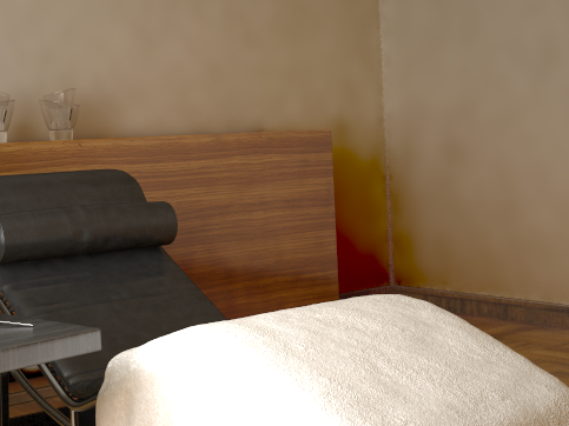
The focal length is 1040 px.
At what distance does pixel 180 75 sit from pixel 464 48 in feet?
4.47

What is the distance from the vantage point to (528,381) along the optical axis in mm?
2048

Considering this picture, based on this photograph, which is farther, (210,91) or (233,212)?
(210,91)

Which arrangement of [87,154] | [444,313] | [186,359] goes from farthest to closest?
[87,154]
[444,313]
[186,359]

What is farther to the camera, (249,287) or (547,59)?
(547,59)

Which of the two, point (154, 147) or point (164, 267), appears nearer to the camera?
point (164, 267)

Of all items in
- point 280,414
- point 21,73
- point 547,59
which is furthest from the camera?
point 547,59

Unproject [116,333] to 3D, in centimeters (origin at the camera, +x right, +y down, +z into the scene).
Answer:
(-43, 31, 266)

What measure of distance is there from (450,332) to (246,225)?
2.07 m

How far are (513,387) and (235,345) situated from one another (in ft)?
1.73

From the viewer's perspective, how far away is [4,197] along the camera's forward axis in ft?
9.37

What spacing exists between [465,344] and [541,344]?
2263mm

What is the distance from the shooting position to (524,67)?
4.65 m

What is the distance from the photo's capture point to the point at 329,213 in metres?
4.47

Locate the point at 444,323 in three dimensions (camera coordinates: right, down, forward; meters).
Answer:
(0.33, 0.23, 2.21)

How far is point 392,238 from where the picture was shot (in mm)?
5342

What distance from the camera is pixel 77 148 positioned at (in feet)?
12.0

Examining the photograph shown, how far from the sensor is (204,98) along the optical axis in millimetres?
4563

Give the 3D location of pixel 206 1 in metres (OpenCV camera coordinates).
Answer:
(-0.34, -0.94, 4.56)

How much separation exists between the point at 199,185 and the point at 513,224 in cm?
156

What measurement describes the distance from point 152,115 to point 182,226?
65 cm

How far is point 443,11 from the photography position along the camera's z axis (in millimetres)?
4965

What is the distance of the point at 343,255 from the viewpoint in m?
5.14
